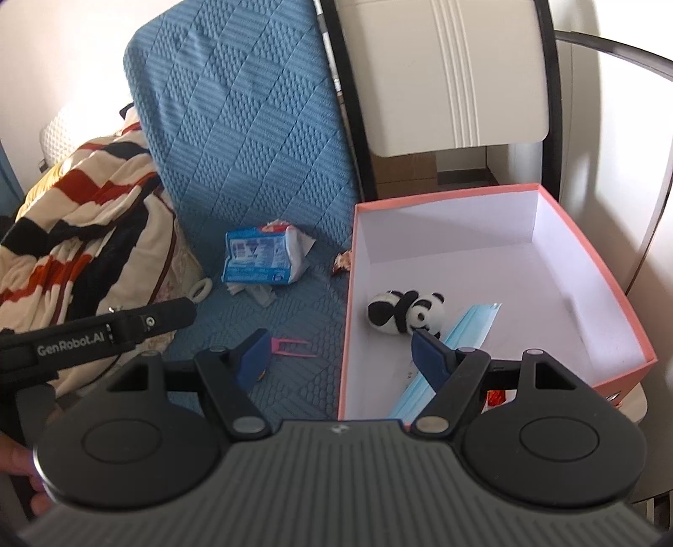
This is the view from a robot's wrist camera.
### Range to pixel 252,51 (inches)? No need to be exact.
Depth: 13 in.

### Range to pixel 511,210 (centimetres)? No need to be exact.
It's roughly 43 cm from the lens.

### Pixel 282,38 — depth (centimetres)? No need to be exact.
32 cm.

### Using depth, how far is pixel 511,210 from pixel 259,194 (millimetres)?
Around 393 mm.

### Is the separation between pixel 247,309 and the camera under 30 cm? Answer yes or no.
no

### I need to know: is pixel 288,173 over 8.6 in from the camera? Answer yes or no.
yes

